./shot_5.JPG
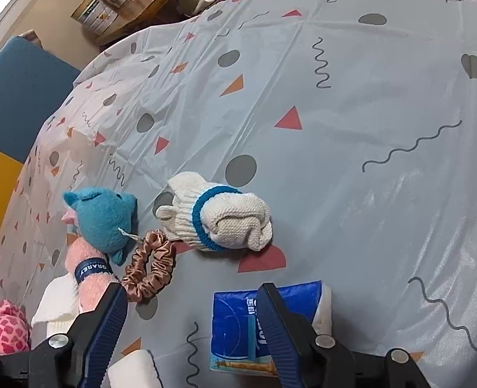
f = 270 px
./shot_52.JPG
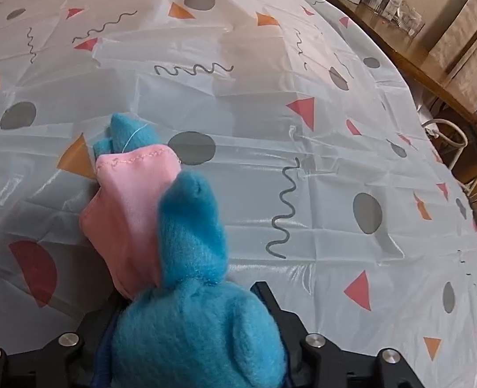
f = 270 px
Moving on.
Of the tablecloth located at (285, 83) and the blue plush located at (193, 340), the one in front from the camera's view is the blue plush.
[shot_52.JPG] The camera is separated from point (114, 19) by 20.1cm.
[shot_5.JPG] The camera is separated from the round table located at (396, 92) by 17.6cm.
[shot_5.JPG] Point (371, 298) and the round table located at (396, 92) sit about 15.0cm from each other.
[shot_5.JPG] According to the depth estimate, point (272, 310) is 9.6cm from the camera.
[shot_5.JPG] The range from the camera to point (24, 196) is 57.9cm.
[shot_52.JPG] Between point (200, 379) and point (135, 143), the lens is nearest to point (200, 379).
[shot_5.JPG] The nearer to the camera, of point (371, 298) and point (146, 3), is point (371, 298).
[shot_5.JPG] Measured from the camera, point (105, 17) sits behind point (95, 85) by 31.9cm.
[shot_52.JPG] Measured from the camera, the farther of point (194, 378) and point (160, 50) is point (160, 50).
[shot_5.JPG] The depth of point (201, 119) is 29.1cm.
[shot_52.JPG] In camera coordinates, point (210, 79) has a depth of 19.8cm.
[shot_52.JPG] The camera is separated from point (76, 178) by 13.2cm.
